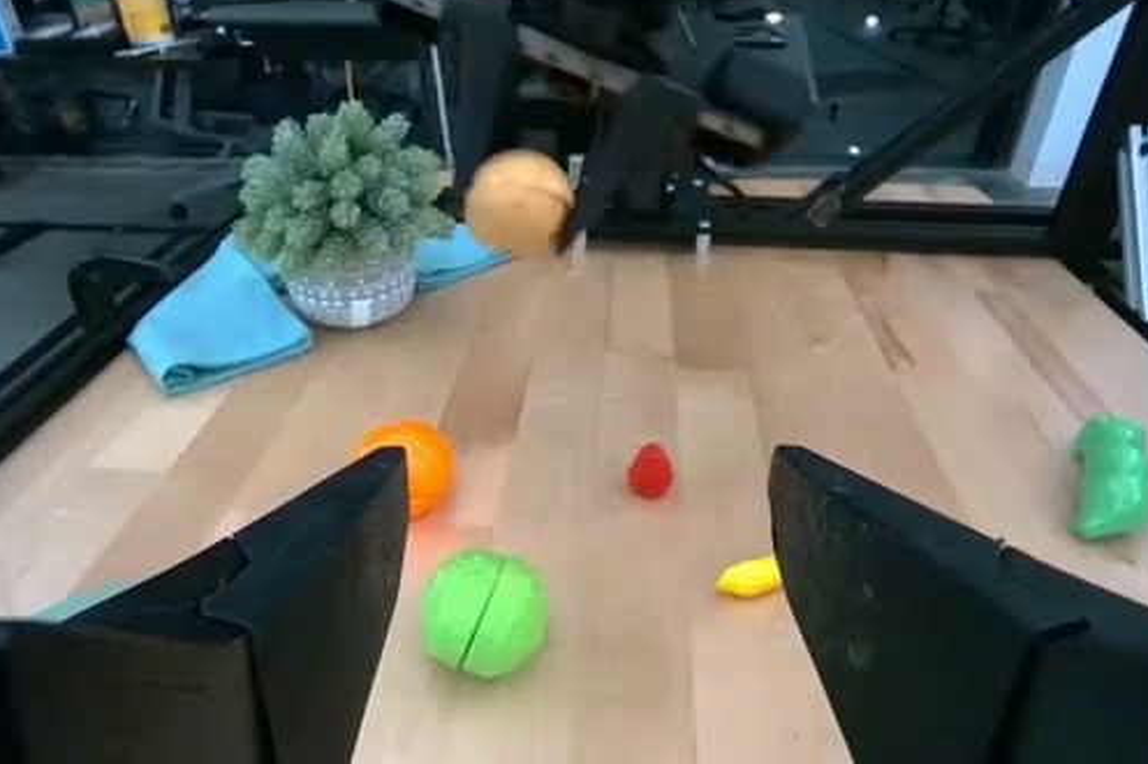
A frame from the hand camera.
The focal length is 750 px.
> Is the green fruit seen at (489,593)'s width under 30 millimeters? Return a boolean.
false
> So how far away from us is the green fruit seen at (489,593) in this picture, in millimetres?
About 288 millimeters from the camera.
